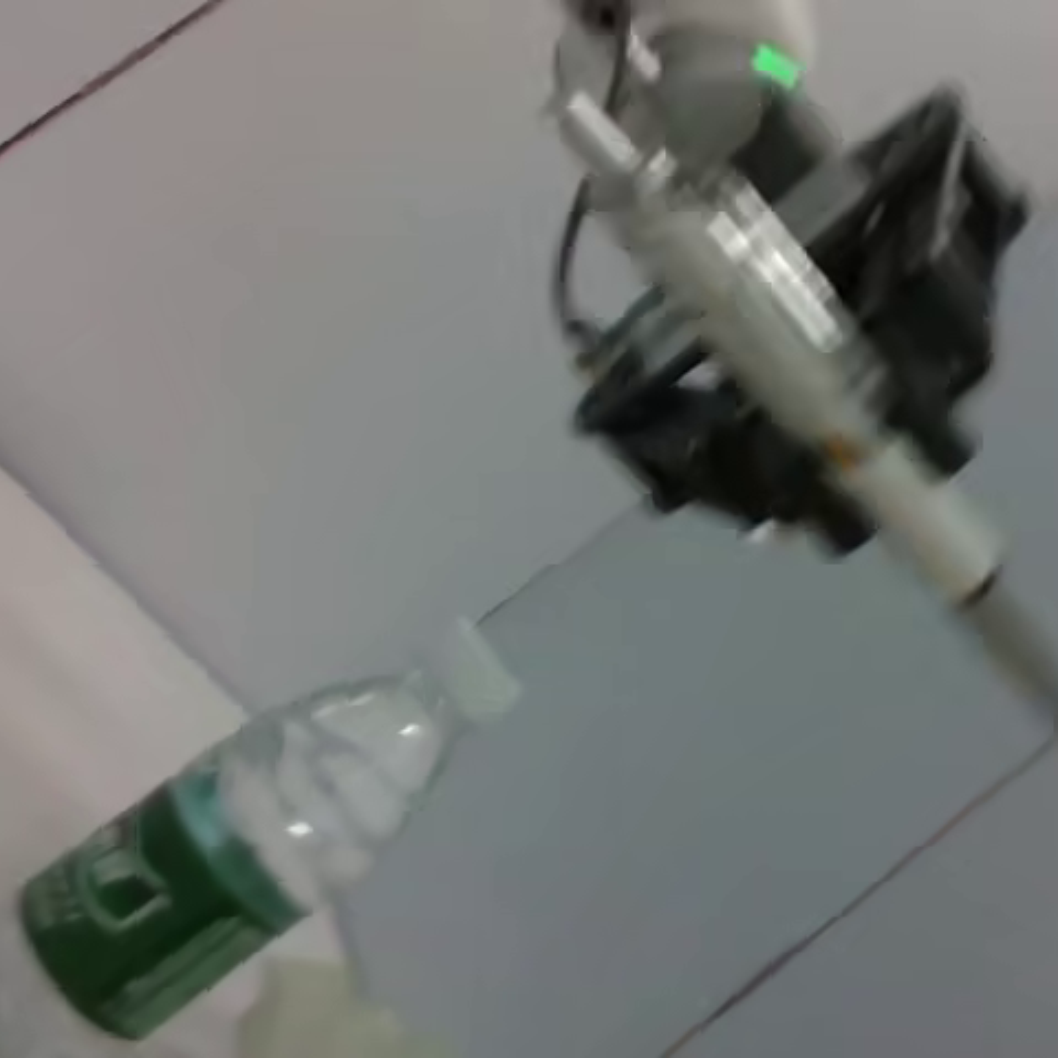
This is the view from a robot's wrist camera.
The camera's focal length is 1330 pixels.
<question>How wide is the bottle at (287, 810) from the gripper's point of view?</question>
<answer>5.7 cm</answer>
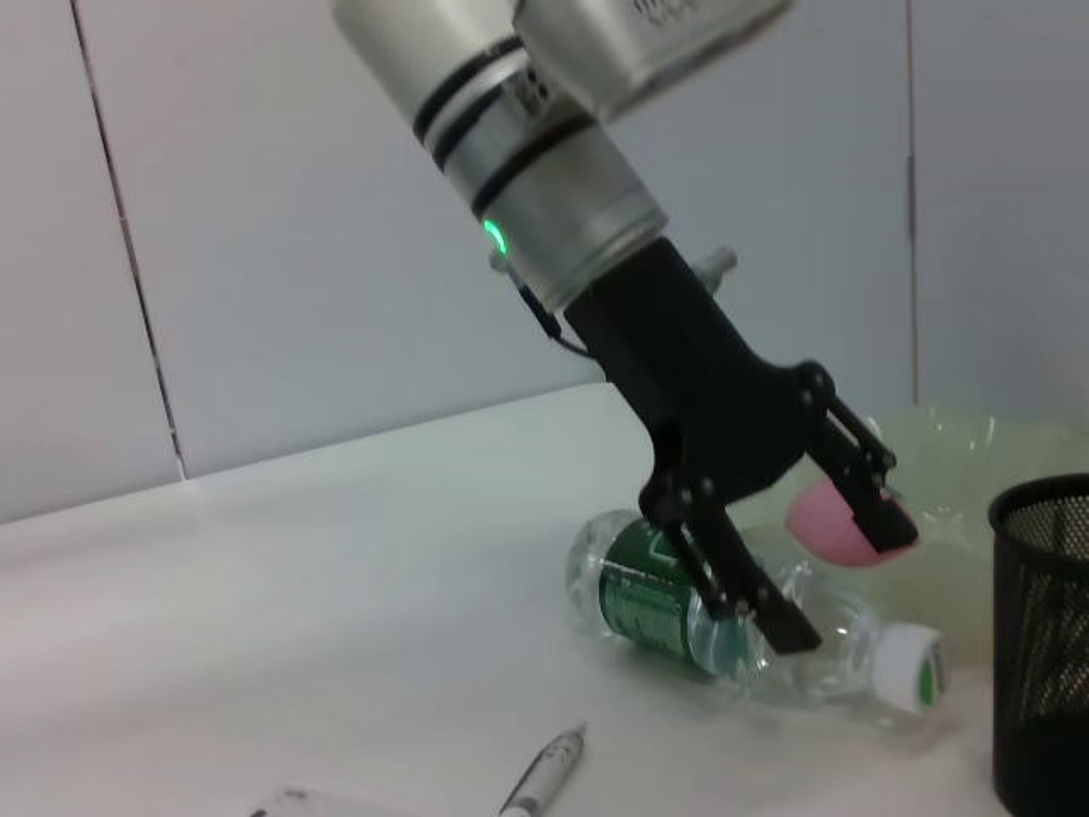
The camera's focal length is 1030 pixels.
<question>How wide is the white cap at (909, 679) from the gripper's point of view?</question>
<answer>2.8 cm</answer>
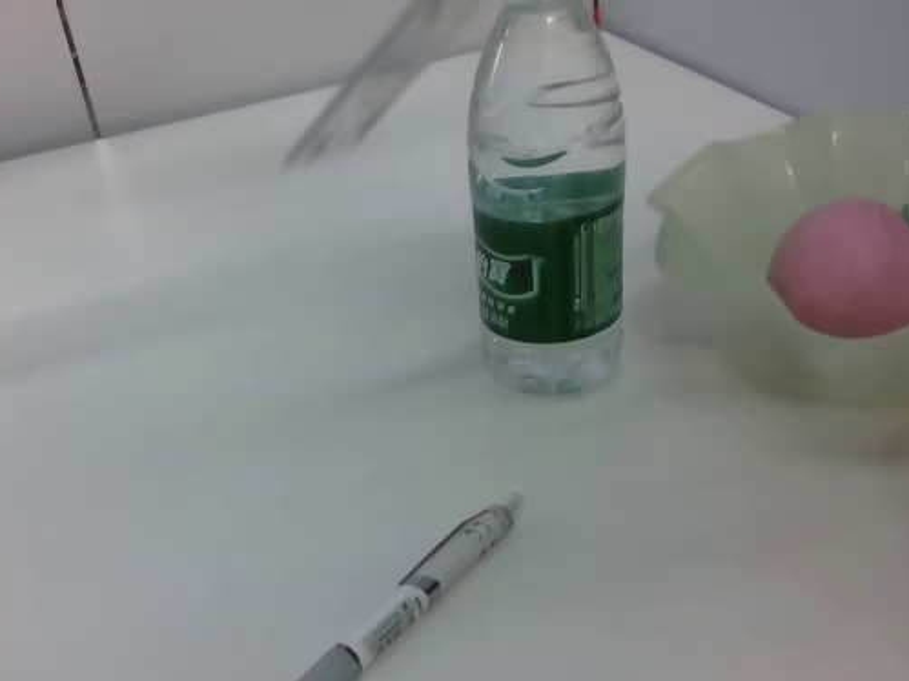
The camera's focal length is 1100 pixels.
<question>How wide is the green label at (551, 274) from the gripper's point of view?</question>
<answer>5.7 cm</answer>
